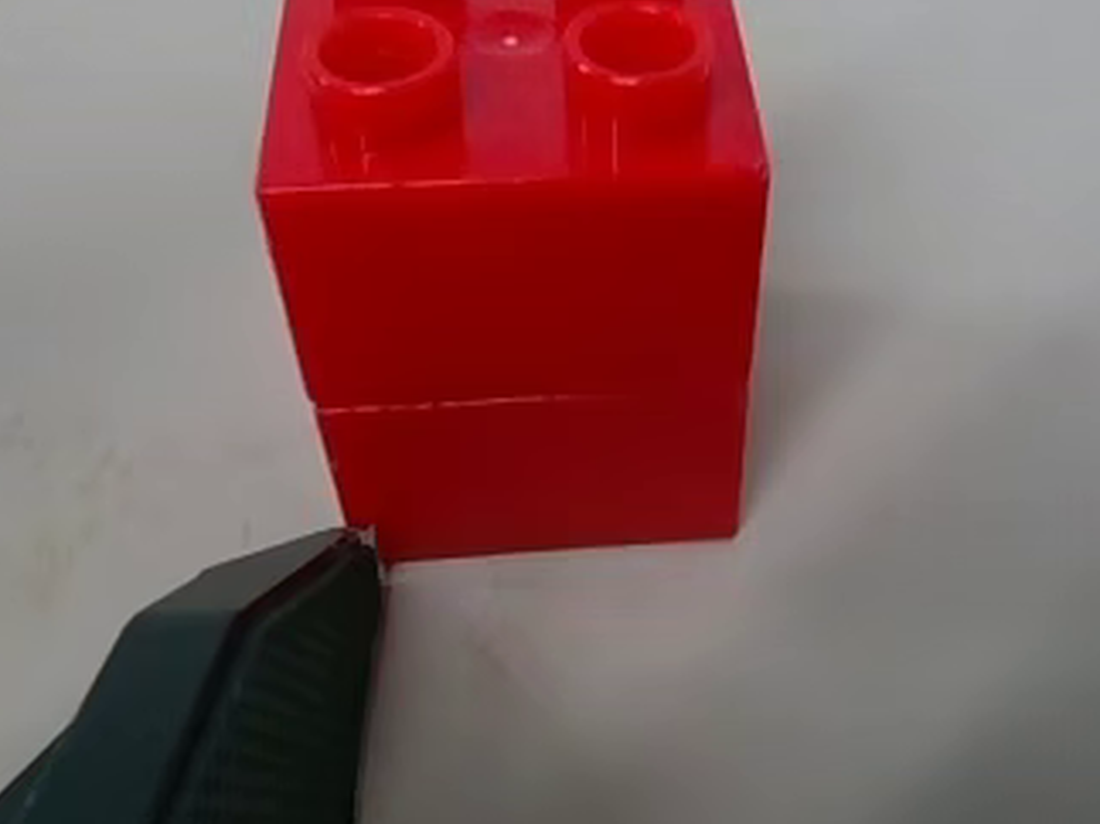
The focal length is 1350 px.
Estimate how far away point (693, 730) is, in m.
0.097
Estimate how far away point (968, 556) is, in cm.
10.6
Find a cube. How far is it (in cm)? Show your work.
Position in the image: (519, 233)
Opposite edges: (264, 226), (768, 212)
Size in pixels = √((768 - 264)² + (226 - 212)²) = 504 px
Real size ≈ 3.1 cm
Distance = focal length × real size / size in pixels = 1350 × 3.1 / 504 = 8.3 cm
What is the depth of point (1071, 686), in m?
0.099
